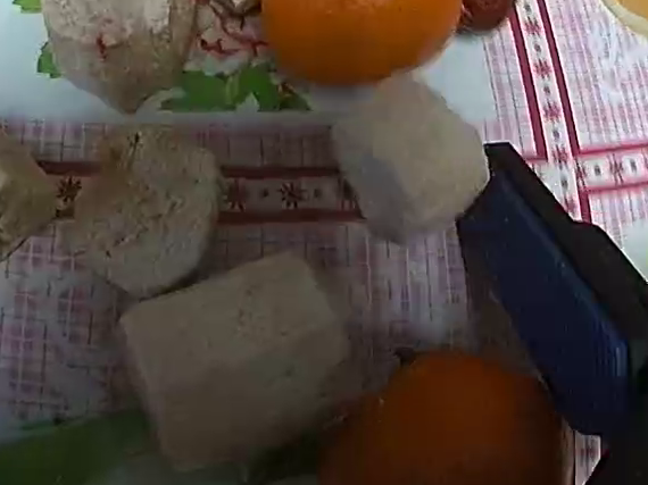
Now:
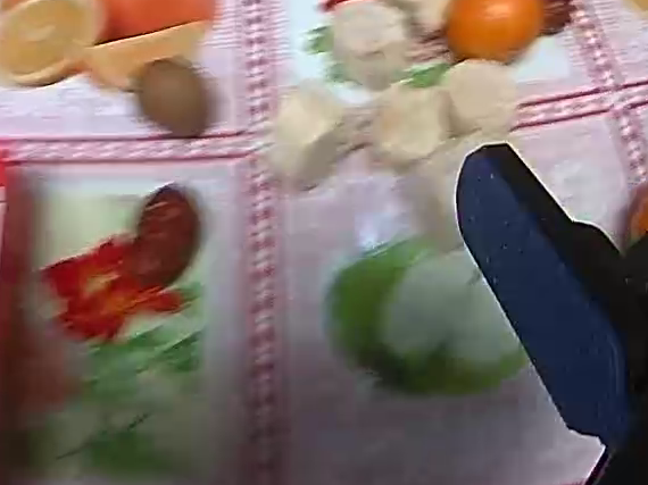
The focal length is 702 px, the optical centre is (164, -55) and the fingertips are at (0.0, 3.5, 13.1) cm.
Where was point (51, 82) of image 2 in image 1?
out of view
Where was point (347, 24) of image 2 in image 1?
out of view
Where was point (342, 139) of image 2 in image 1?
[3, 221]
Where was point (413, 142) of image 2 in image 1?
[138, 252]
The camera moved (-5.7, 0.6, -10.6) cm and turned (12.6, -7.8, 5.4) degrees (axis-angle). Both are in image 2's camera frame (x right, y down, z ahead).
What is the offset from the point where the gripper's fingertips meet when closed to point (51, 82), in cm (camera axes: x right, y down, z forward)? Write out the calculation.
In image 1: out of view, so can't triangulate
Depth ~ 24.3 cm
Right of the camera ~ -4.0 cm
Down from the camera ~ 4.9 cm
Offset = (right, down, depth) - fingertips = (-4.0, 4.9, 24.3) - (0.0, 3.5, 13.1) = (-4.0, 1.4, 11.2) cm
Between the fingers? no
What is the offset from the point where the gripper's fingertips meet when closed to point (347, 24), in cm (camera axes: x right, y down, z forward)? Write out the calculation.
In image 1: out of view, so can't triangulate
Depth ~ 21.7 cm
Right of the camera ~ 5.8 cm
Down from the camera ~ 2.5 cm
Offset = (right, down, depth) - fingertips = (5.8, 2.5, 21.7) - (0.0, 3.5, 13.1) = (5.8, -1.0, 8.6) cm
Between the fingers? no
